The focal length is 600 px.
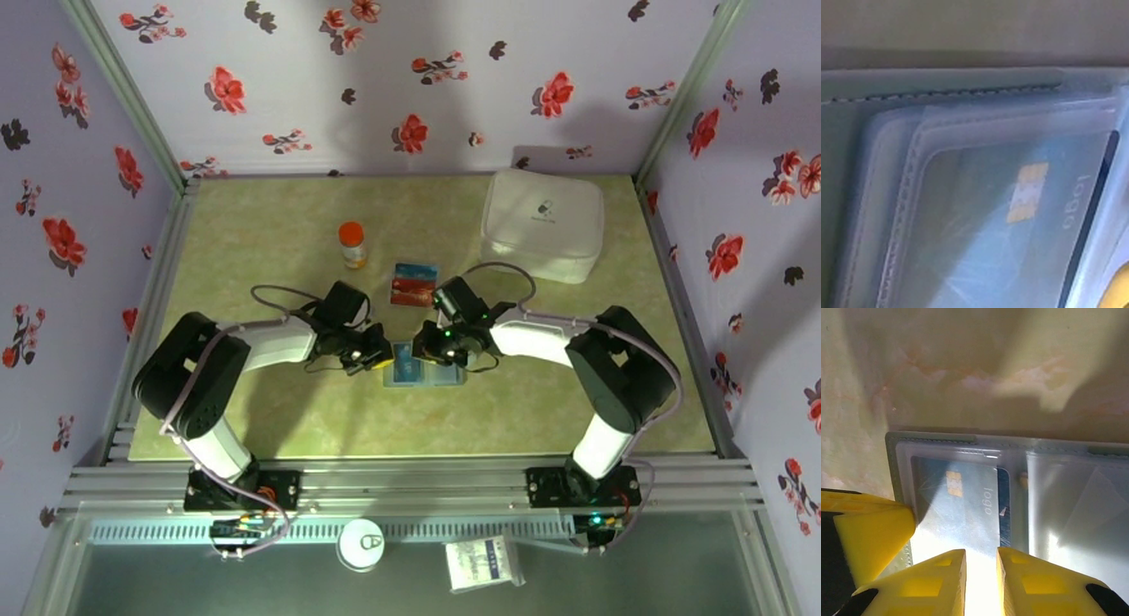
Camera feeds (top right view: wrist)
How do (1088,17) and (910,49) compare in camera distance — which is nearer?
(910,49)

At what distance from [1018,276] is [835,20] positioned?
6.6cm

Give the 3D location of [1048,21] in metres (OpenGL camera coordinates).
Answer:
(0.013, 0.023, -0.109)

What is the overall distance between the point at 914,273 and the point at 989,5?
4.4 centimetres

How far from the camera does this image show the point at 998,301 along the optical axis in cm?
11.8

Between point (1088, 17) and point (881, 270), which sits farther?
point (1088, 17)

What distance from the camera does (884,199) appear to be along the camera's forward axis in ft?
0.274

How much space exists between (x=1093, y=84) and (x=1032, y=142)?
0.080 ft

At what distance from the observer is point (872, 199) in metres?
0.082

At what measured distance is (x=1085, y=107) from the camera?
114 millimetres

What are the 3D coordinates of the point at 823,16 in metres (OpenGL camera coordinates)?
(-0.019, 0.017, -0.072)

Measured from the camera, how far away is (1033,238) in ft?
0.386

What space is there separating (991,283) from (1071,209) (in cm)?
2.4

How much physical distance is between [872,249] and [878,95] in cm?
2.2

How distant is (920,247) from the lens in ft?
0.306

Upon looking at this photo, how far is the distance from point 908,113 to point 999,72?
0.97 inches

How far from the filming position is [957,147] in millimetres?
90

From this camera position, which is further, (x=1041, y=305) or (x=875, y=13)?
(x=1041, y=305)

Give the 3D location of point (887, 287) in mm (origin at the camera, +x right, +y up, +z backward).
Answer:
(-13, -20, -91)

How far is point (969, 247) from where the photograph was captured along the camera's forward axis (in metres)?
0.103

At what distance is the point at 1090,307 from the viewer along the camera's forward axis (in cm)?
15.0
